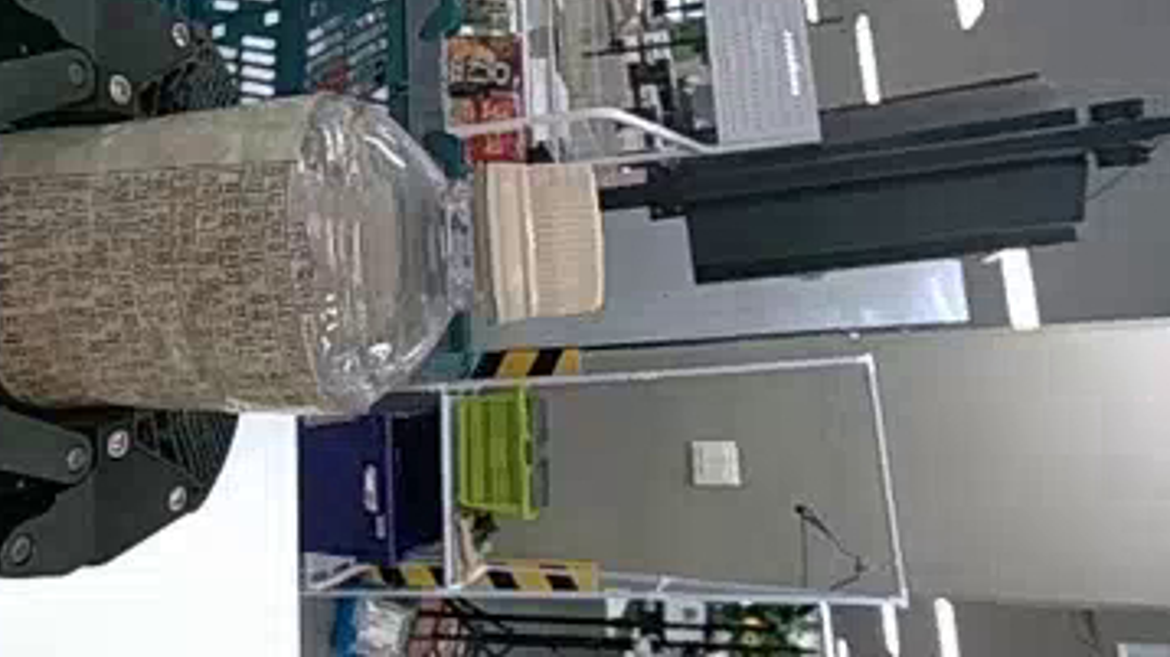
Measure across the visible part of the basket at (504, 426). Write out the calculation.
True size ≈ 31.7 cm
Edges: (501, 393), (501, 514)
Size in the image = 514 - 393 = 121 px
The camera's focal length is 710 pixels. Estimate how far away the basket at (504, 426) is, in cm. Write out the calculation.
Distance from the camera = focal length × true size / size in the image = 710 × 31.7 / 121 = 186.0 cm
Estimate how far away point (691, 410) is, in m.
2.085
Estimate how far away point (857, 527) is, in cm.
188.5
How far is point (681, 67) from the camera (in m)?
8.764
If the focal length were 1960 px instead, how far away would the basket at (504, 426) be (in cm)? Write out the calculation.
Distance from the camera = focal length × true size / size in the image = 1960 × 31.7 / 121 = 513.5 cm
